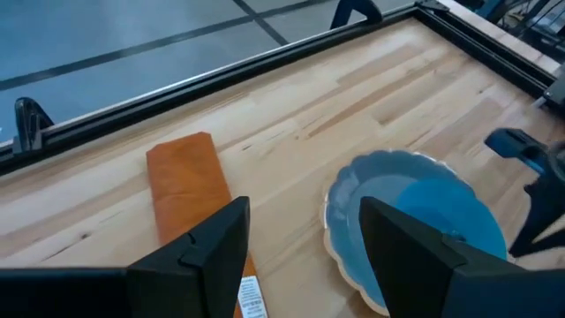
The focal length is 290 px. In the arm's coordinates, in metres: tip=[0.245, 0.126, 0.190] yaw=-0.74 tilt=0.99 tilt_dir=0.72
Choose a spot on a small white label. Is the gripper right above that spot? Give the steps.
Small white label: at (250, 297)
Where the gripper would land: (265, 302)
Error right in the picture ~ -0.014 m
Error up in the picture ~ 0.003 m
Picture right, in the arm's axes = (cos(yaw), sin(yaw)) = (cos(-0.74), sin(-0.74)) = (0.738, -0.674)
Picture up, in the arm's axes = (-sin(yaw), cos(yaw)) = (0.674, 0.738)
Move = error right * picture right + error up * picture up = -0.014 * (0.738, -0.674) + 0.003 * (0.674, 0.738) = (-0.008, 0.012) m
Goal = tip + move = (0.245, 0.126) + (-0.008, 0.012) = (0.237, 0.138) m
Distance to move = sqrt((-0.008)**2 + 0.012**2) = 0.014 m
Lined up (within 0.02 m)? 0.014 < 0.02, so yes
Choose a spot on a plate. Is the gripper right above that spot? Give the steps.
Plate: at (383, 173)
Where the gripper would land: (265, 302)
Error right in the picture ~ 0.152 m
Error up in the picture ~ 0.162 m
Picture right, in the arm's axes = (cos(yaw), sin(yaw)) = (cos(-0.74), sin(-0.74)) = (0.738, -0.674)
Picture up, in the arm's axes = (-sin(yaw), cos(yaw)) = (0.674, 0.738)
Move = error right * picture right + error up * picture up = 0.152 * (0.738, -0.674) + 0.162 * (0.674, 0.738) = (0.221, 0.017) m
Goal = tip + move = (0.245, 0.126) + (0.221, 0.017) = (0.466, 0.143) m
Distance to move = sqrt(0.221**2 + 0.017**2) = 0.222 m
Lined up (within 0.02 m)? 0.222 >= 0.02, so no
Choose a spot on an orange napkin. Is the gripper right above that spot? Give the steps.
Orange napkin: at (189, 185)
Where the gripper would land: (265, 302)
Error right in the picture ~ -0.086 m
Error up in the picture ~ 0.112 m
Picture right, in the arm's axes = (cos(yaw), sin(yaw)) = (cos(-0.74), sin(-0.74)) = (0.738, -0.674)
Picture up, in the arm's axes = (-sin(yaw), cos(yaw)) = (0.674, 0.738)
Move = error right * picture right + error up * picture up = -0.086 * (0.738, -0.674) + 0.112 * (0.674, 0.738) = (0.012, 0.141) m
Goal = tip + move = (0.245, 0.126) + (0.012, 0.141) = (0.257, 0.267) m
Distance to move = sqrt(0.012**2 + 0.141**2) = 0.142 m
Lined up (within 0.02 m)? 0.142 >= 0.02, so no
